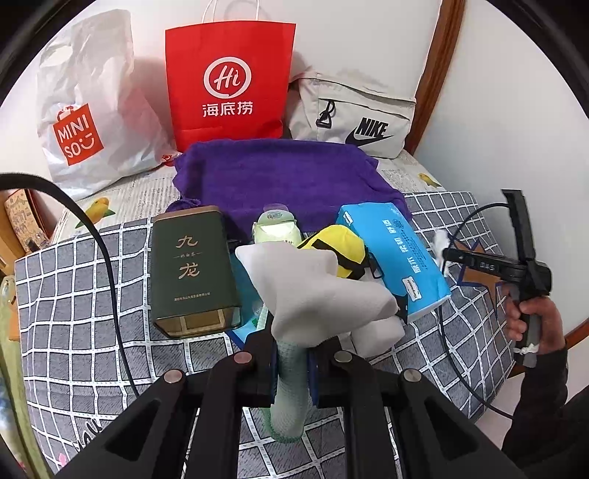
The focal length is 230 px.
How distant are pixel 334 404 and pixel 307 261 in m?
0.06

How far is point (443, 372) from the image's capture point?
0.674 feet

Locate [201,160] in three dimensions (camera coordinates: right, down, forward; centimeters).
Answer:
(-15.8, -16.9, 35.4)

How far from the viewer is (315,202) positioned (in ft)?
1.13

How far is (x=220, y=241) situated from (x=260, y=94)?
0.32 metres

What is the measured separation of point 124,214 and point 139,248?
0.335 feet

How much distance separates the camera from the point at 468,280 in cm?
29.3

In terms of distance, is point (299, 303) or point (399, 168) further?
point (399, 168)

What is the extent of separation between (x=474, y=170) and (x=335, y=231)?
621mm

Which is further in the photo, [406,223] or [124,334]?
[406,223]

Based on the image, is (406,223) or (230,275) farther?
(406,223)

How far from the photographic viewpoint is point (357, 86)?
0.37 m

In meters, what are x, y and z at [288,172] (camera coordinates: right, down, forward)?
(-0.004, -0.150, 0.384)

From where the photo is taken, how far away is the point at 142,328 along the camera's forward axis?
0.625 ft

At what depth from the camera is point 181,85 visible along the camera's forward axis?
28.5 cm

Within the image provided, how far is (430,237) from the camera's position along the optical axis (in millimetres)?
350

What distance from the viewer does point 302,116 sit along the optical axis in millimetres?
413

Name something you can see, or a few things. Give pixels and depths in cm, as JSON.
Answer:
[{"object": "pale sock", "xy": [317, 291], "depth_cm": 8.1}]
